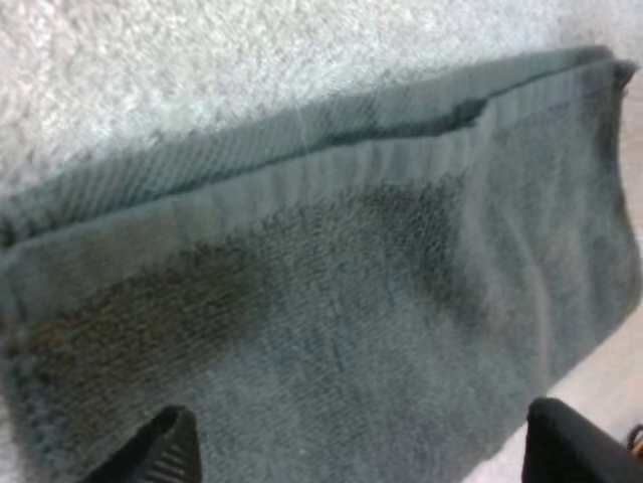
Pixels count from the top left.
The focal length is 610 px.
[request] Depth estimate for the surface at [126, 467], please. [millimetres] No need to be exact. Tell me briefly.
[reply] Close to 81 mm.
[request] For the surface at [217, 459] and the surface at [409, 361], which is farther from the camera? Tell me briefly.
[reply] The surface at [409, 361], by depth.
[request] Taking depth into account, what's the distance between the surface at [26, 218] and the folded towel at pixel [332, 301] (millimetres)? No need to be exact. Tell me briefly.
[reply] ~96 mm
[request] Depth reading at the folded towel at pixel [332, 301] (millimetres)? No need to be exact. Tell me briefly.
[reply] Depth: 194 mm.
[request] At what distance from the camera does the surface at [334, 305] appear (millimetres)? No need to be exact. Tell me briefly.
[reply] 195 mm.
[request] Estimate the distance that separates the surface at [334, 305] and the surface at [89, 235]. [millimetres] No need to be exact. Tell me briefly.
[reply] Somewhere around 84 mm.
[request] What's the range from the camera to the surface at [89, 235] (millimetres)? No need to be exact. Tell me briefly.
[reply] Close to 132 mm.
